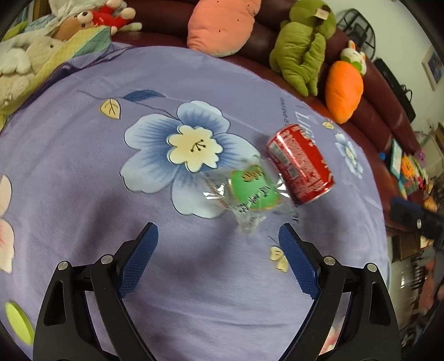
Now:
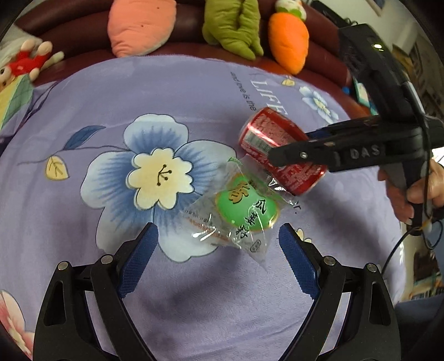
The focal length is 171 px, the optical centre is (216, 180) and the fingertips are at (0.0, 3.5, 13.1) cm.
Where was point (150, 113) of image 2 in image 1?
[204, 102]
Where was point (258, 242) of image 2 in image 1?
[252, 220]
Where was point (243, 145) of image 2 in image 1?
[269, 150]
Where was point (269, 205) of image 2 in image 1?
[272, 193]
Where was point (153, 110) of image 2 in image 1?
[207, 100]
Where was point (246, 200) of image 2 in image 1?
[254, 182]
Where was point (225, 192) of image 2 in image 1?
[240, 171]
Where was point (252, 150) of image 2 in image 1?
[275, 157]
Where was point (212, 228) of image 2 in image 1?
[220, 194]
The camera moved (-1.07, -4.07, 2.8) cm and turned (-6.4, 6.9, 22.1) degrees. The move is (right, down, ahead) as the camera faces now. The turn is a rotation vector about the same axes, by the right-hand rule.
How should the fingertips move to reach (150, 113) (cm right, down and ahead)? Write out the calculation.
Match in image 1: (204, 102)
Lens distortion: noticeable, but triangulation still works here
With the camera's turn undone = (204, 102) rotated by (6.4, -6.9, -22.1) degrees = (147, 91)
Disparity in y = 91 - 113 = -22 px
Pixels from centre = 91 - 180 = -89 px
Depth = (focal length * move down - pixels from centre * move ahead) / disparity = (171 * (-4.07) - (-89) * 2.8) / (-22) = (-695.97 - (-249.2)) / (-22) = -446.77 / (-22) = 20.3 cm
Right of the camera ≈ -8.8 cm
Down from the camera ≈ -8.8 cm
Offset = (right, down, depth) - fingertips = (-8.8, -8.8, 20.3) - (0.0, 3.5, 13.1) = (-8.8, -12.3, 7.2) cm
Between the fingers? no
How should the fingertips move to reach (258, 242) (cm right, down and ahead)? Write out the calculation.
Match in image 1: (252, 220)
Lens distortion: small
With the camera's turn undone = (252, 220) rotated by (6.4, -6.9, -22.1) degrees = (239, 188)
Disparity in y = 188 - 242 = -54 px
Pixels from centre = 188 - 180 = 8 px
Depth = (focal length * move down - pixels from centre * move ahead) / disparity = (171 * (-4.07) - 8 * 2.8) / (-54) = (-695.97 - 22.4) / (-54) = -718.37 / (-54) = 13.3 cm
Right of the camera ≈ 3.5 cm
Down from the camera ≈ 5.2 cm
Offset = (right, down, depth) - fingertips = (3.5, 5.2, 13.3) - (0.0, 3.5, 13.1) = (3.5, 1.7, 0.2) cm
Between the fingers? maybe
